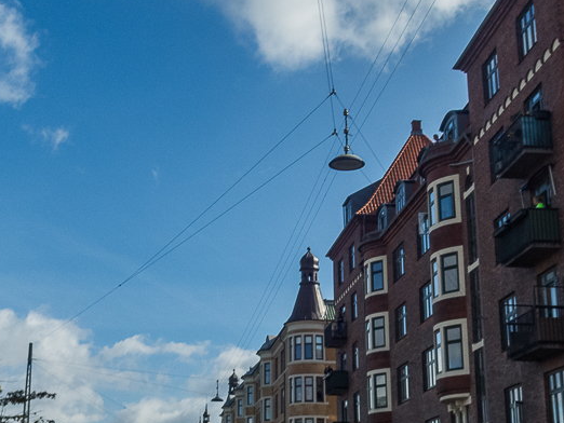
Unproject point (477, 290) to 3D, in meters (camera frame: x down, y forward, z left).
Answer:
(2.84, 31.91, -6.89)

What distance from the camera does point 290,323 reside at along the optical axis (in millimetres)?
64674

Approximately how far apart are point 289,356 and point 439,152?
33290mm

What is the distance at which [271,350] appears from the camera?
73.8 metres

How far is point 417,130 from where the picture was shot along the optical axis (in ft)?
166

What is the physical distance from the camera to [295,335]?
64.1 meters

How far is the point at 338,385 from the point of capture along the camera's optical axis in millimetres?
48514

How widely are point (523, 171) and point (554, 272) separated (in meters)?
3.36

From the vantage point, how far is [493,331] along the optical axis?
1162 inches

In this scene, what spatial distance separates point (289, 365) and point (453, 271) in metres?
32.3

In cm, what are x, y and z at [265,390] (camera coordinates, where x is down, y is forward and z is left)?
(1458, 7259, 136)

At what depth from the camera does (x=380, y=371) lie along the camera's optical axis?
42.0 m

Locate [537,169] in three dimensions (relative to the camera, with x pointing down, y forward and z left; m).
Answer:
(-1.18, 26.67, -7.47)

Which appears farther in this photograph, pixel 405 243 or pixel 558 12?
pixel 405 243

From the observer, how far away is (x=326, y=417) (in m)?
61.4

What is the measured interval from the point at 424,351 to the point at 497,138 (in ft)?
40.7

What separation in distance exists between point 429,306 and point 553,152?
12938 mm

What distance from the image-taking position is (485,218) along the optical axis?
30.6m

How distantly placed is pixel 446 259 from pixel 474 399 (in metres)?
5.32
